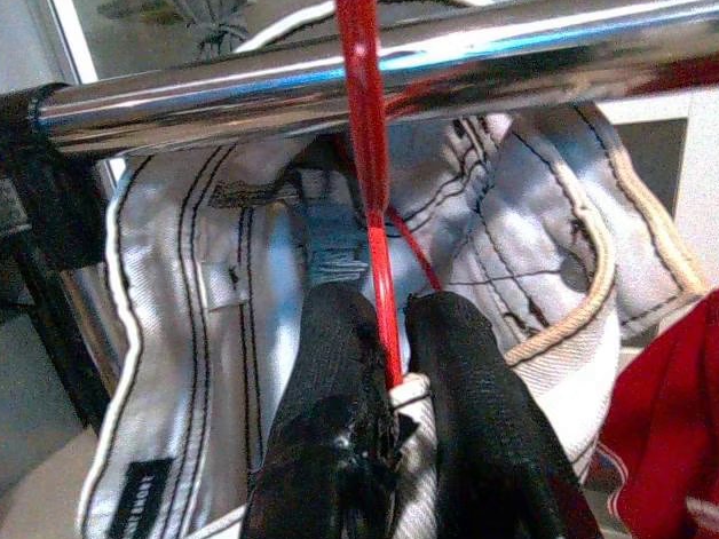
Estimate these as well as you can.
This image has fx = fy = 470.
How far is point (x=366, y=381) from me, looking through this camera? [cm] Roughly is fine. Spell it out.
seven centimetres
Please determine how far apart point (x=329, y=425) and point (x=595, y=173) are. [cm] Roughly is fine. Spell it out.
ten centimetres
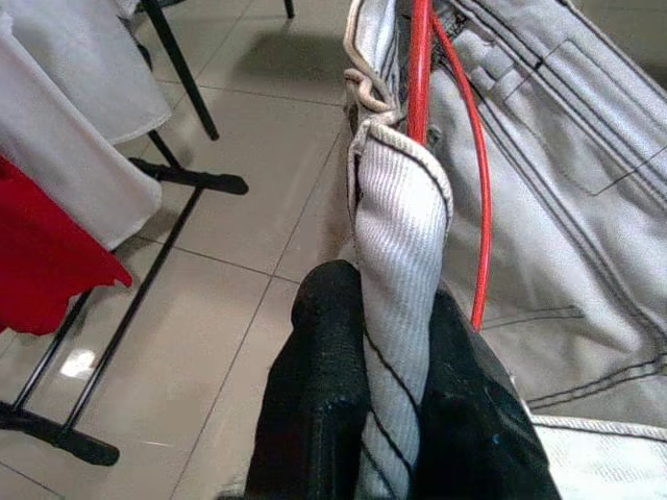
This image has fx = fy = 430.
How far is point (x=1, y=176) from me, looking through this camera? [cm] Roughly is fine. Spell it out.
sixty centimetres
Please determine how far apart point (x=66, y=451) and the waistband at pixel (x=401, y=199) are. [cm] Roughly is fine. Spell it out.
one hundred three centimetres
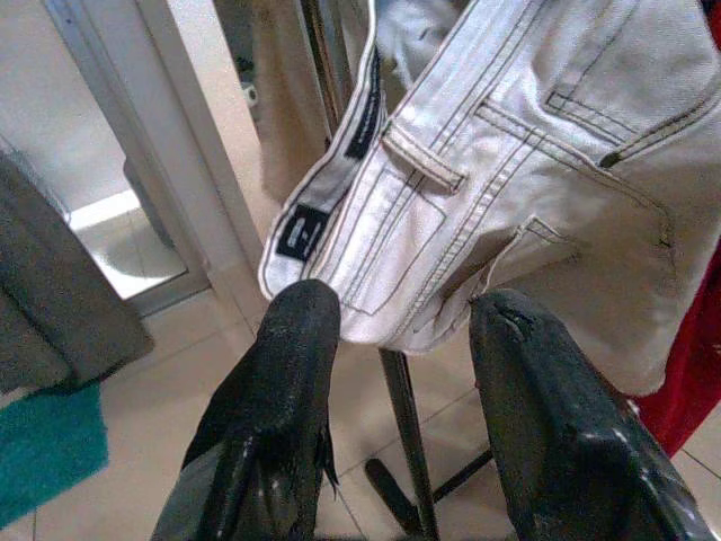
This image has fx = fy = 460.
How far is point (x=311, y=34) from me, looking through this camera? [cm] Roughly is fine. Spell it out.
twenty-two centimetres
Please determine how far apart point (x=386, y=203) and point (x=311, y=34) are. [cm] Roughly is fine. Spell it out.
nine centimetres
